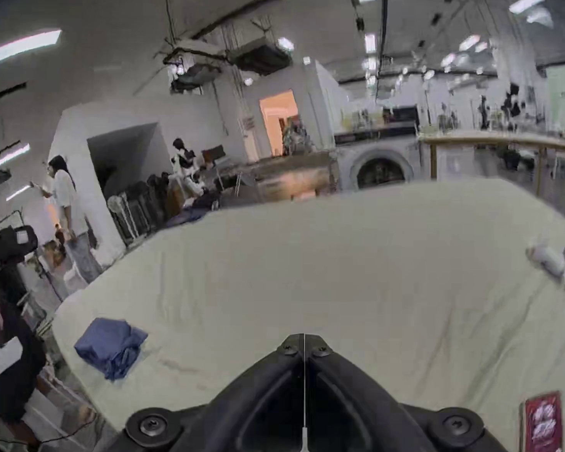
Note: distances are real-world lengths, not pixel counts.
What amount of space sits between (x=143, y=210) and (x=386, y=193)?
5188mm

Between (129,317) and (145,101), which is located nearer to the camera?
(129,317)

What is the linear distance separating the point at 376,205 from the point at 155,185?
517.2 cm

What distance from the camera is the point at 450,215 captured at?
0.564m

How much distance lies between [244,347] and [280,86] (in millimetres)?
7016

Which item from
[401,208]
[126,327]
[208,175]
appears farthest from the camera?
[208,175]

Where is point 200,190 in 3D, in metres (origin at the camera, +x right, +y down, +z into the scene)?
(-1.572, -0.685, 4.022)

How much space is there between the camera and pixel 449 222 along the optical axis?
1.722 ft

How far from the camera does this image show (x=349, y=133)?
54.51 inches

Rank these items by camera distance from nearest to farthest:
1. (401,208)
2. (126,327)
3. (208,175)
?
(126,327), (401,208), (208,175)

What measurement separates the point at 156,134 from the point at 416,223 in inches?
230.86

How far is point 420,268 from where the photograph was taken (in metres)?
0.405

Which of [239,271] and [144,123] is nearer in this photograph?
[239,271]

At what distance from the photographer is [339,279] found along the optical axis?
0.466m

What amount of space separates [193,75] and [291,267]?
637.2 cm

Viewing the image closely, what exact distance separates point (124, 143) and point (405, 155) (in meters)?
6.205

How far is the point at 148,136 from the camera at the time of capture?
4.724m

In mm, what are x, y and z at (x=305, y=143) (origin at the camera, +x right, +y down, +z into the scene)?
(185, -686, 1738)

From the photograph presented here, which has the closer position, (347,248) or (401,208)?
(347,248)

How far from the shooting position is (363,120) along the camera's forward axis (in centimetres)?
540.3

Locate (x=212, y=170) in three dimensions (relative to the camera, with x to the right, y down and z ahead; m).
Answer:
(-1.919, -1.521, 5.702)

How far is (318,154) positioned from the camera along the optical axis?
5.231 feet

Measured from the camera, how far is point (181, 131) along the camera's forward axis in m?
5.107
